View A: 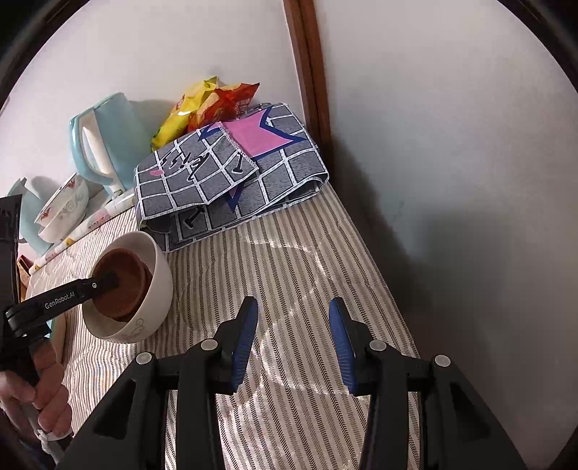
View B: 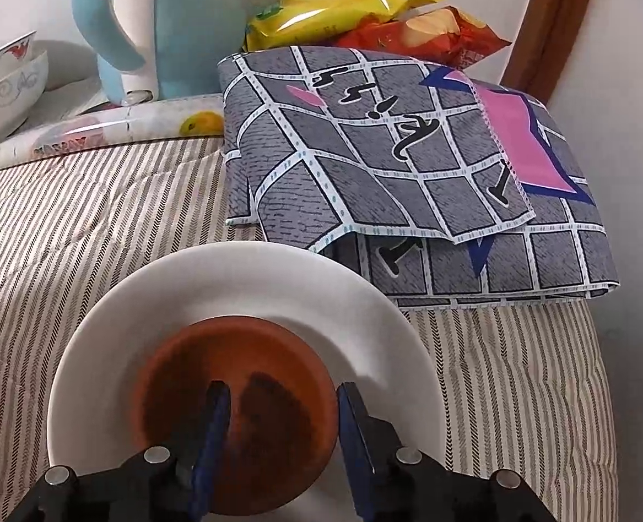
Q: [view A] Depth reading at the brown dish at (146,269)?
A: ~18.4 cm.
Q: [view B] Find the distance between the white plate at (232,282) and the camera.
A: ~11.6 cm.
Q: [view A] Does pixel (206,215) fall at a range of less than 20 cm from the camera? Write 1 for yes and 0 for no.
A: 0
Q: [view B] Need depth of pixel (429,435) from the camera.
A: ~8.9 cm.
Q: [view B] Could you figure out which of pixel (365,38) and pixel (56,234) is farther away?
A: Pixel (365,38).
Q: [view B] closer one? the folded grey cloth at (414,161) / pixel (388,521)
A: Pixel (388,521).
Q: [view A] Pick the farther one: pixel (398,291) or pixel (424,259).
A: Pixel (398,291).
